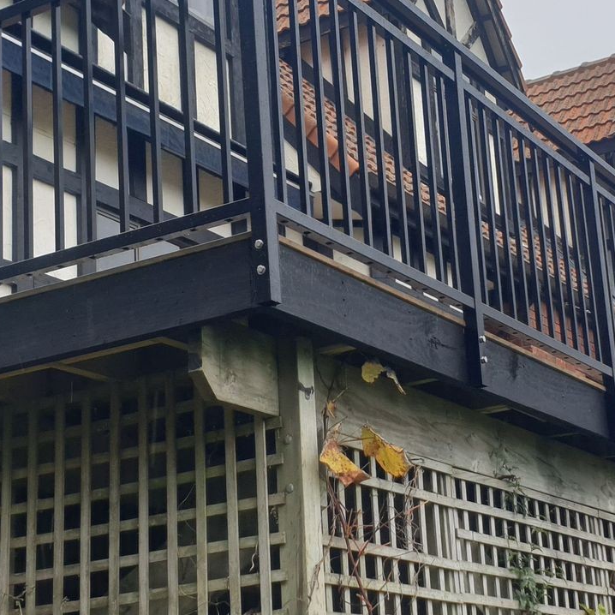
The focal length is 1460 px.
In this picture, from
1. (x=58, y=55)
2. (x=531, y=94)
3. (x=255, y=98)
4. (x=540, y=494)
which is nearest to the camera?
(x=255, y=98)

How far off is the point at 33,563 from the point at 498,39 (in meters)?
10.8

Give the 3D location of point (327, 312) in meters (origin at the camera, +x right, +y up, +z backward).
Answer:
(0.07, -0.02, -4.87)

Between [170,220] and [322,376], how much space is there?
34.3 inches

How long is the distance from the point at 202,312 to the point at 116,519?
3.54ft

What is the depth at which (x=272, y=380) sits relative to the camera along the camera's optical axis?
5.04 metres

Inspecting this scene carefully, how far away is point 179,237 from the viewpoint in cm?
600

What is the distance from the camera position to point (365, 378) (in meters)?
5.28

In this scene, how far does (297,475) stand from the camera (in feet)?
16.2

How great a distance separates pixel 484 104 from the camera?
6.32 m

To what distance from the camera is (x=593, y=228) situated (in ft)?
24.0

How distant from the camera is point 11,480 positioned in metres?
5.71

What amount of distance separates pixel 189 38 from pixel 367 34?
1.04m

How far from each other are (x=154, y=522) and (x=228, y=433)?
0.45m

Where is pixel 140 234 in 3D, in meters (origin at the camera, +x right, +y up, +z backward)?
(-0.54, 0.24, -4.74)

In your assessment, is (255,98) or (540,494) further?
(540,494)

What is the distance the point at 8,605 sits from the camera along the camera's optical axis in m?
5.54

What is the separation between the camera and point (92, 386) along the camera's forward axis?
218 inches

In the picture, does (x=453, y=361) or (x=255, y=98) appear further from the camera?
(x=453, y=361)

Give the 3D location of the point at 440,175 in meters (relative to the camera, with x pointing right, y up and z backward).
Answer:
(0.58, 0.58, -6.38)

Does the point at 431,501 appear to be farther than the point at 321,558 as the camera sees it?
Yes

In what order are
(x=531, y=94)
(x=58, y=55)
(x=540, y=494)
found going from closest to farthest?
(x=58, y=55)
(x=540, y=494)
(x=531, y=94)

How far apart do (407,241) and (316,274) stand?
2.72 ft
